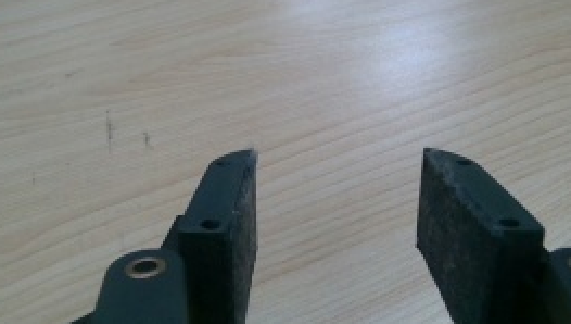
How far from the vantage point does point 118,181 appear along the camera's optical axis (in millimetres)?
251

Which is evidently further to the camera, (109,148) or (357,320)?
(109,148)

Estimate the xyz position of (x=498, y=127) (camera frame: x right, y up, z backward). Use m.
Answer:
(0.116, 0.019, -0.254)

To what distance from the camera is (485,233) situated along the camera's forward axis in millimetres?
74

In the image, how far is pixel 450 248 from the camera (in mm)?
89

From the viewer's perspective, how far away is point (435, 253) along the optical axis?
0.317 feet

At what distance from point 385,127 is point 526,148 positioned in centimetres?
7.3

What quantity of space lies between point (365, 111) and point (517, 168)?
0.282ft

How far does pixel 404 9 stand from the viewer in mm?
348

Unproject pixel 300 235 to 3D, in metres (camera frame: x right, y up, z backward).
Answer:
(0.007, -0.034, -0.216)

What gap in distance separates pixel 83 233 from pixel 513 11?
315 mm

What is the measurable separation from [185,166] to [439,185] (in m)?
0.182

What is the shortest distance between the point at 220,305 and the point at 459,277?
0.043 metres

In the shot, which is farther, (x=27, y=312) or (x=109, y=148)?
(x=109, y=148)

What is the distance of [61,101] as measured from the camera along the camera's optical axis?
30.6 centimetres

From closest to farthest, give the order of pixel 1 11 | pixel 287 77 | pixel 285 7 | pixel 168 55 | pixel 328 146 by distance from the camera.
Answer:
pixel 328 146
pixel 287 77
pixel 168 55
pixel 285 7
pixel 1 11

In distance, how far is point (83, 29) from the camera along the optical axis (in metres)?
0.371

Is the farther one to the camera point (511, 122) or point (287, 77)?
point (287, 77)

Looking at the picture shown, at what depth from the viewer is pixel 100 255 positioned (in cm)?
21.8

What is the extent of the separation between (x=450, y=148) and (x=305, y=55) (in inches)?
4.78

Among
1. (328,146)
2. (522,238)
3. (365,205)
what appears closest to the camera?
(522,238)

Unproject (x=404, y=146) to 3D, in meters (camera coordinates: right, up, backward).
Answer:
(0.064, 0.008, -0.250)

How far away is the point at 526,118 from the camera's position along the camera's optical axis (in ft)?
0.841
